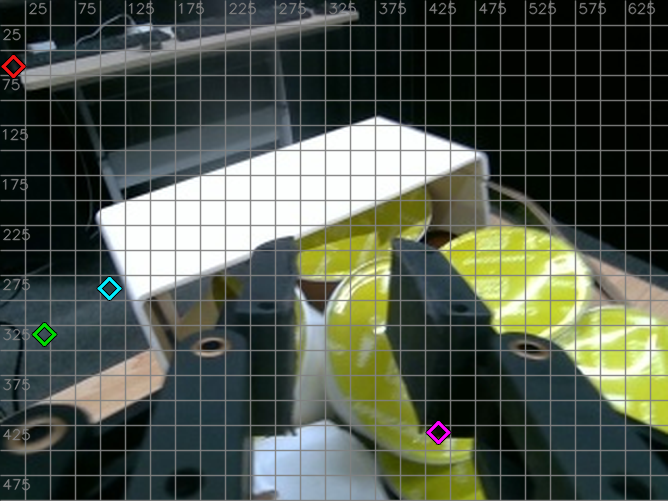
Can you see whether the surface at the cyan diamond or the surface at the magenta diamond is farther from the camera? surface at the cyan diamond
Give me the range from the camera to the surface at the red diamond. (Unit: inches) 43.7
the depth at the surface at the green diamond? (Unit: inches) 53.1
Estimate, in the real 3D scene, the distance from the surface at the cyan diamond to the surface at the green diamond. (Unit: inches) 9.9
